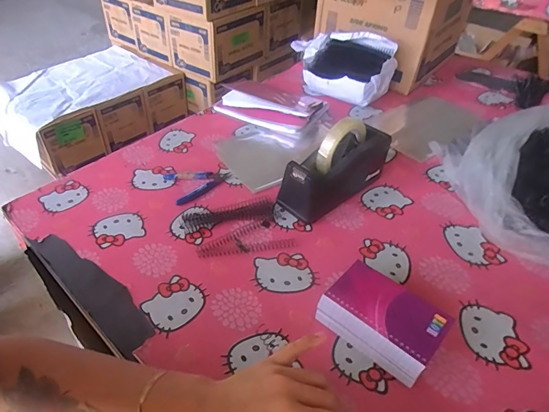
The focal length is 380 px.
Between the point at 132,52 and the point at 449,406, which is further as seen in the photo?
the point at 132,52

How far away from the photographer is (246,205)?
2.163 ft

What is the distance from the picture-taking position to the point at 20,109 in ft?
6.100

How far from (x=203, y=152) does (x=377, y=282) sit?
454 millimetres

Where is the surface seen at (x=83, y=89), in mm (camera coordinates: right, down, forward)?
(-1051, -640, 2017)

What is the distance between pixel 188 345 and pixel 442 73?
1056 mm

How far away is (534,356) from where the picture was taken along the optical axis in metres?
0.503

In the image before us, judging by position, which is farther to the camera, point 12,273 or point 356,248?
point 12,273

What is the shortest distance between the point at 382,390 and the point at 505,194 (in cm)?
38.6

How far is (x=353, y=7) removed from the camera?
3.344 feet

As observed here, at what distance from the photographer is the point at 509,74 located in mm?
1121

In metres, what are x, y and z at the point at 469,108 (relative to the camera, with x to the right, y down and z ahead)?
(0.466, -0.235, 0.998)

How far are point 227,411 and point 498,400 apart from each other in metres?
0.325

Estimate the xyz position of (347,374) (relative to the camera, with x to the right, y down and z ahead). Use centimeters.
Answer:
(8.5, 19.9, 46.4)

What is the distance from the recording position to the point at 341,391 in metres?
0.445

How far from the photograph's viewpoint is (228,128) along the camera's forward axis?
0.862 m

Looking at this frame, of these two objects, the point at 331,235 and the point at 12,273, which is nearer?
the point at 331,235

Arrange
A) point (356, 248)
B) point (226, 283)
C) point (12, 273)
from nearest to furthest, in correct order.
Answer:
point (226, 283)
point (356, 248)
point (12, 273)

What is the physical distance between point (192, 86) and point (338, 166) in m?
1.856

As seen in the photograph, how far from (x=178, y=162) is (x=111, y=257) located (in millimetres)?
269

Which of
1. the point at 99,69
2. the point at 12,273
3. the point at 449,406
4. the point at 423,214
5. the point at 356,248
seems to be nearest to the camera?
the point at 449,406

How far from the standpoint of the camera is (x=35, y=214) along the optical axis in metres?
0.631

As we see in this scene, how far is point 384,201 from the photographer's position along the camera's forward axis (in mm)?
708
